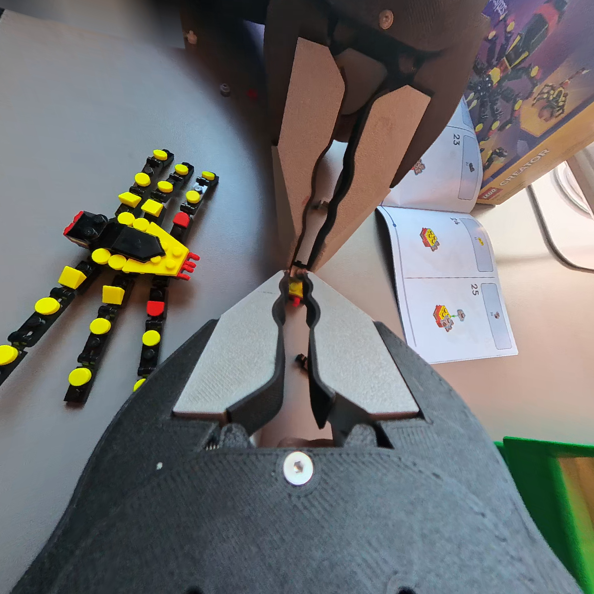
Give me the range from the camera to the yellow-and-red assembly at (295, 289). Reply in plain English.
Around 15.5 centimeters.
what's the real distance the spot at pixel (95, 323) to the yellow-and-red assembly at (295, 289)
Reply in plain English.
Looks like 10.6 centimeters.
Estimate how far from the lens the spot at pixel (194, 368) is. Reply in plain English.
It's 7.6 centimeters away.
Depth check: is the spot at pixel (513, 360) in front of the spot at pixel (227, 254) from the camera's point of view? (yes/no)
no
